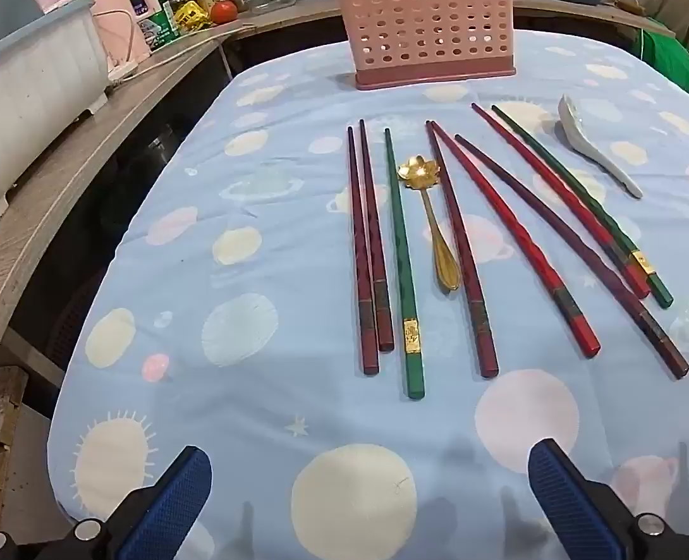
**Checking: how far is the point at (164, 289) from my camera right now (metres)?**
0.244

**Are the camera and the point at (519, 207) separated by more than 0.1 meters? True or false?**
true

**between the point at (350, 309) and the point at (582, 424) which is further from camera**
point at (350, 309)

**Which is further into the scene, the point at (469, 335) or the point at (96, 538)?**
point at (469, 335)

**Calculate the distance from the point at (519, 207) to the point at (164, 289). Report lengths in metres.**
0.238

